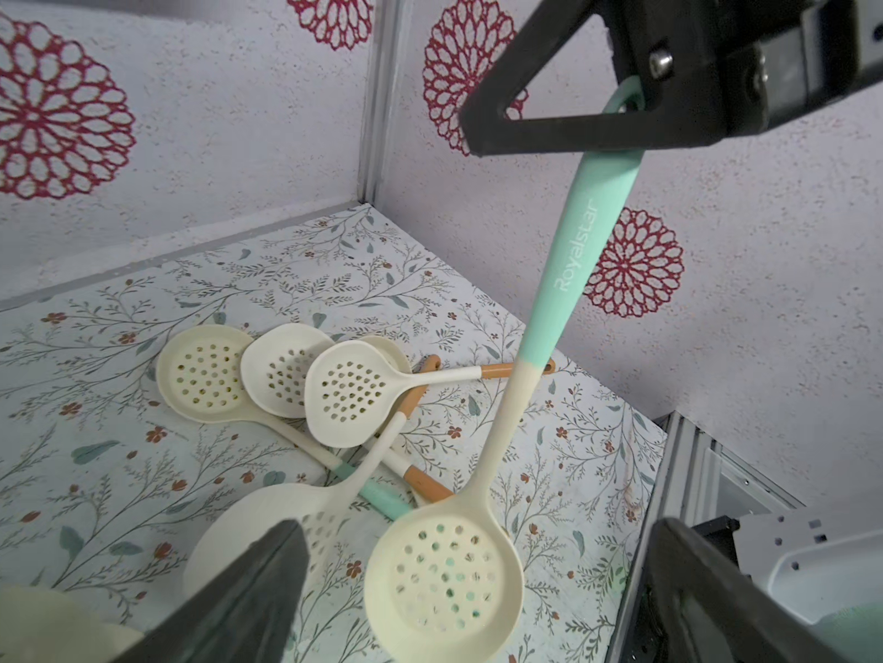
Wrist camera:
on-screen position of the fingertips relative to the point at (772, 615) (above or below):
above
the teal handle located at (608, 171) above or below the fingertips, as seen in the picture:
above
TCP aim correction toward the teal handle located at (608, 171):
4 centimeters right; 8 centimeters up
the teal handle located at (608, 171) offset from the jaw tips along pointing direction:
7 centimeters
